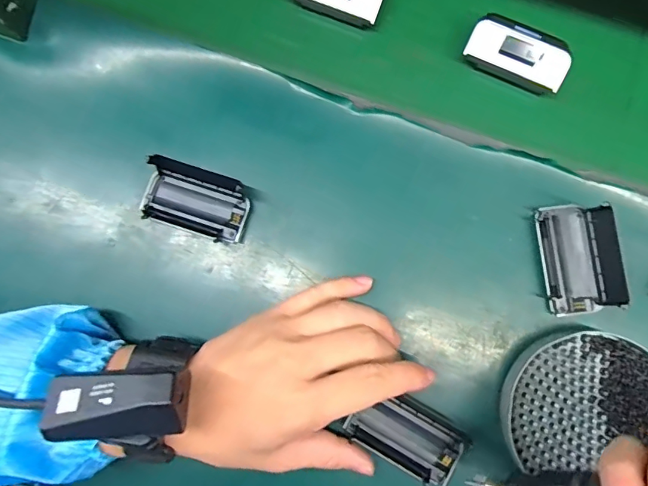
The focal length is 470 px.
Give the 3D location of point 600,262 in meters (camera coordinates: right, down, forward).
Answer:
(0.190, 0.013, 0.320)

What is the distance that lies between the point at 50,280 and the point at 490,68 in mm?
375

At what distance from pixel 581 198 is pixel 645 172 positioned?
591 millimetres

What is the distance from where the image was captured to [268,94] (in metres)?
0.357

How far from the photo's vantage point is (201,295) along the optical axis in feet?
1.154

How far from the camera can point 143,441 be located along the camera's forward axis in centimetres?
26.2

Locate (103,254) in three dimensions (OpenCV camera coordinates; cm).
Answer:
(-16.5, 0.8, 36.2)

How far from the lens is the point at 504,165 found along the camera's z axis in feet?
1.114

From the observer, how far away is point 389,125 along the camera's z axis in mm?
350

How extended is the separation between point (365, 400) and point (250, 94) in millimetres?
232

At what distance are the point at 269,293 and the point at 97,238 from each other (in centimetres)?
13.7

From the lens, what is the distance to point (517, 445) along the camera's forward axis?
315 mm

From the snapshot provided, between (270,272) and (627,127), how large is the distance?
2.356 feet

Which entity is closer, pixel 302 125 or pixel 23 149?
pixel 302 125

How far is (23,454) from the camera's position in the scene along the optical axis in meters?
0.274

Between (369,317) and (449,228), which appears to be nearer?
(369,317)

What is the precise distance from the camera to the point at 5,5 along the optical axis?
34.2cm

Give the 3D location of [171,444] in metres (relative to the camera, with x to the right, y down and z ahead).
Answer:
(-0.087, 0.115, 0.282)

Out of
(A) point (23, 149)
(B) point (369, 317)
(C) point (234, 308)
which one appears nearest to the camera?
(B) point (369, 317)

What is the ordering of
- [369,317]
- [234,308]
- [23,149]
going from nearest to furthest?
[369,317] → [234,308] → [23,149]

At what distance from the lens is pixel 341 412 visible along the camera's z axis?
0.271 metres

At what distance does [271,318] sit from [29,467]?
0.505ft

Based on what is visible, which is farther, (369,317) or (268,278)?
(268,278)
